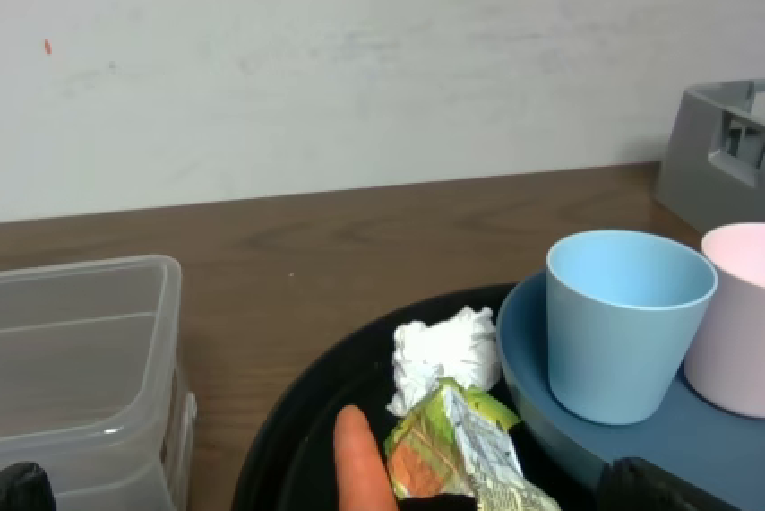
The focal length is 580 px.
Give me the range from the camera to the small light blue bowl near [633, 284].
It's 312 mm away.
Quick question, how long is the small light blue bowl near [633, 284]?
I make the small light blue bowl near [633, 284] about 100 mm.
